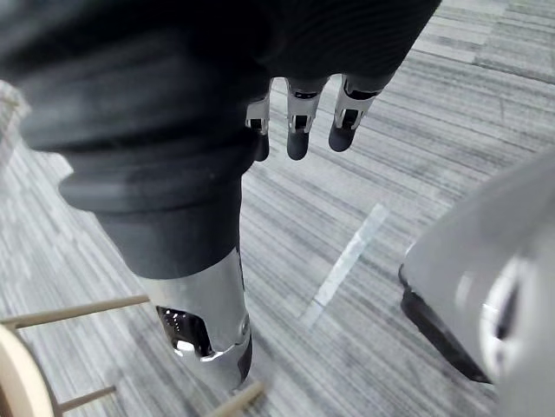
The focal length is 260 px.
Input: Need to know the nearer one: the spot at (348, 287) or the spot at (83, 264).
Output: the spot at (348, 287)
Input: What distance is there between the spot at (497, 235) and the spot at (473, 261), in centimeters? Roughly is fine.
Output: around 2 cm
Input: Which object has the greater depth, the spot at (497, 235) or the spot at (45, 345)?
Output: the spot at (45, 345)
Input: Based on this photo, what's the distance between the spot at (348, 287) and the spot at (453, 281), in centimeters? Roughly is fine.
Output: around 39 cm
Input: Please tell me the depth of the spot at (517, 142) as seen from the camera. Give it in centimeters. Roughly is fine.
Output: around 48 cm
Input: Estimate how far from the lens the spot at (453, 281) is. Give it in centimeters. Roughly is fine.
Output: around 18 cm
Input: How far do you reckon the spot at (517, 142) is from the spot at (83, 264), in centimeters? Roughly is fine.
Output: around 139 cm
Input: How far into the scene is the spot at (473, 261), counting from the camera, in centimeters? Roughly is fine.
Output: around 17 cm
